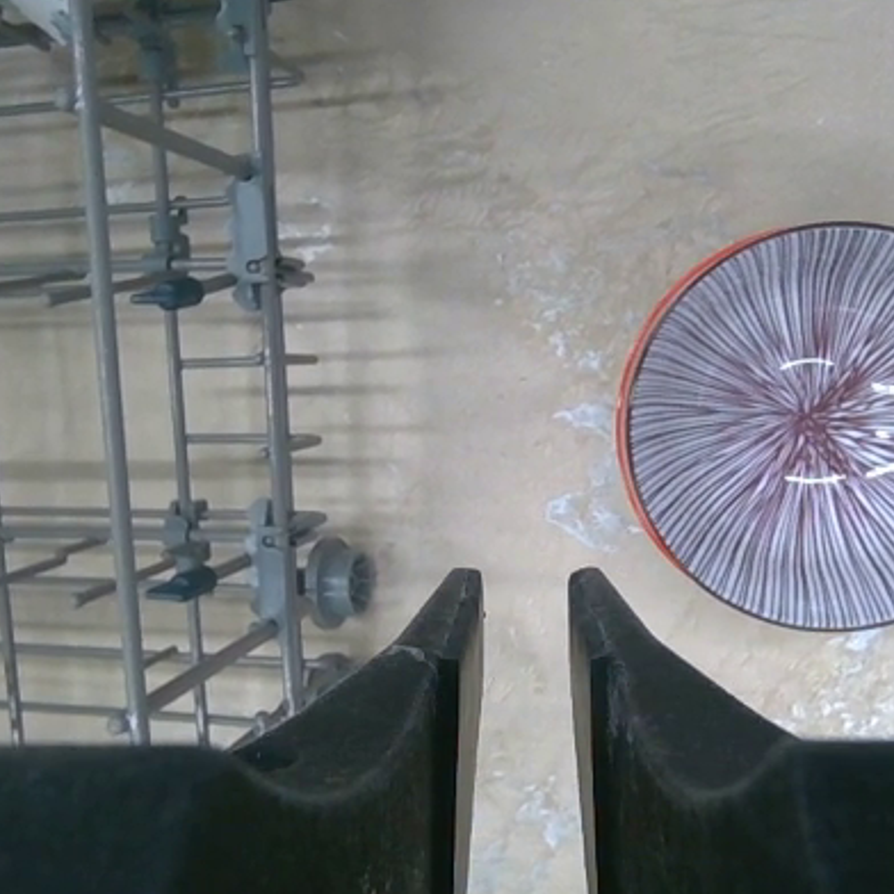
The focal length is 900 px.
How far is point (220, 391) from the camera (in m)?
0.374
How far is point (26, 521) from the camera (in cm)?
40.0
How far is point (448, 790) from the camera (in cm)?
9.2
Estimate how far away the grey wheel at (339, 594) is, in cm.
35.4
